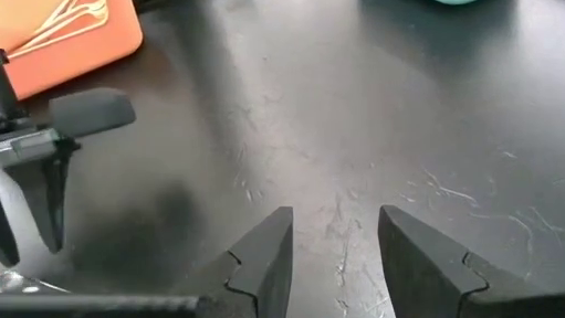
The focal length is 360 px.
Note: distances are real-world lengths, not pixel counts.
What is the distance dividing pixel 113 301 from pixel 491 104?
31.7 cm

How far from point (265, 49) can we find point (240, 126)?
0.393 feet

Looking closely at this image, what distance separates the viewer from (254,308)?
5.9 cm

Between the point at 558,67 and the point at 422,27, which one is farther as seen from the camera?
the point at 422,27

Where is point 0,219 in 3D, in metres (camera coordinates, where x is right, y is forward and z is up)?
(-0.200, 0.263, -0.043)

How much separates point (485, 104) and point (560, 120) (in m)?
0.053

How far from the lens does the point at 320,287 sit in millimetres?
219

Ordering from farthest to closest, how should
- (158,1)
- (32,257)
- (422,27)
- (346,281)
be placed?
1. (158,1)
2. (422,27)
3. (32,257)
4. (346,281)

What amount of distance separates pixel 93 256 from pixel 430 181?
0.251 m

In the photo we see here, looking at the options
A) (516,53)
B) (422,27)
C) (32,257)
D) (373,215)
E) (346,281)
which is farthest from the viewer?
(422,27)

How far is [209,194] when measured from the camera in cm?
28.4

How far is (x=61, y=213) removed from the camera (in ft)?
0.869

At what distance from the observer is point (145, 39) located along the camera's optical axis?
1.542 feet

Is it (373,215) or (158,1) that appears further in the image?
(158,1)

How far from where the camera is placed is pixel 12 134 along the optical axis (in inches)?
9.48

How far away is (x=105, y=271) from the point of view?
25.9 cm

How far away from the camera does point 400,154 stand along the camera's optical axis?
0.271m

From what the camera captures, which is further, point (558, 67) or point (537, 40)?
point (537, 40)

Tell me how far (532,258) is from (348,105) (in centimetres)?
18.0

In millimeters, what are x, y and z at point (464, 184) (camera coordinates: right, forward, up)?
(127, 242, -18)

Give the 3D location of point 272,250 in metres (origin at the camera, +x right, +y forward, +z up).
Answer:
(-0.002, 0.075, -0.019)

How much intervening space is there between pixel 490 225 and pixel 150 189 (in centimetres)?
25.4

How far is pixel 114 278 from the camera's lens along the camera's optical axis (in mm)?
253
